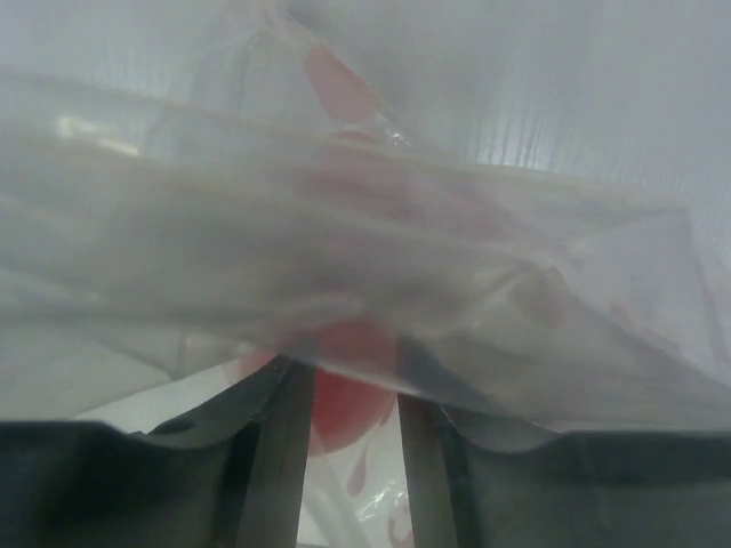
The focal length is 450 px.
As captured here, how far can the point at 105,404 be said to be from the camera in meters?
0.280

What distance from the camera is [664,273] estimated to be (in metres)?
0.225

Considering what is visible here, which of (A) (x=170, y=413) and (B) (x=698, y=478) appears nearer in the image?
(B) (x=698, y=478)

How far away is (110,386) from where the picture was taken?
10.92 inches

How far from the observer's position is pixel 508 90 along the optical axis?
196 millimetres

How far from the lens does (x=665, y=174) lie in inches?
7.98

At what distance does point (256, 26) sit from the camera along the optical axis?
19.6 cm

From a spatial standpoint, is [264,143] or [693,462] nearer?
[693,462]

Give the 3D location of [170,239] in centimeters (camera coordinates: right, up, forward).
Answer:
(-10.7, 2.1, 24.4)

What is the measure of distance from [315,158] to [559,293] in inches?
5.61

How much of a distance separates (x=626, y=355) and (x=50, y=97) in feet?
1.059

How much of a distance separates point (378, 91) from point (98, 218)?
16.7 centimetres

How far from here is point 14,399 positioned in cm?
28.3

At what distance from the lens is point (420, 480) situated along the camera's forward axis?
3.41 inches

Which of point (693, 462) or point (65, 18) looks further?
point (65, 18)

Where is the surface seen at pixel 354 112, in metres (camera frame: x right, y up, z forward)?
(-0.005, 0.078, 0.210)

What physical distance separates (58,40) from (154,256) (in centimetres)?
10.9

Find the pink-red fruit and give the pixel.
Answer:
(343,401)
